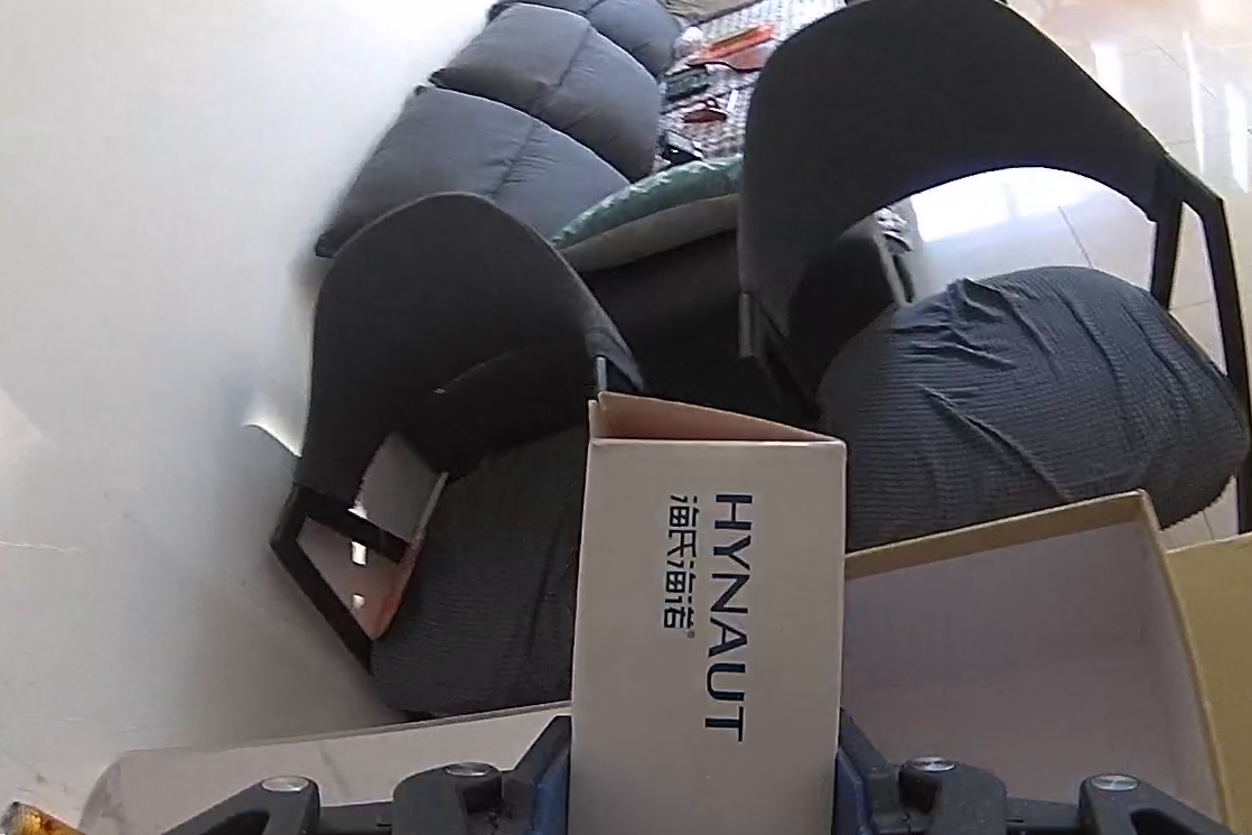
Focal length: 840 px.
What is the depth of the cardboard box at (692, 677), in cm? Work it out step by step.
Actual span ≈ 3.9 cm
Opposite edges: (573, 673), (838, 684)
Span in pixels = sqrt((838 - 573)^2 + (684 - 673)^2) = 265 px
Depth = focal length * actual span / span in pixels = 840 * 3.9 / 265 = 12.4 cm
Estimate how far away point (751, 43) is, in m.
2.030
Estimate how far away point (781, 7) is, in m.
2.200
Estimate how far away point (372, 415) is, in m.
1.143
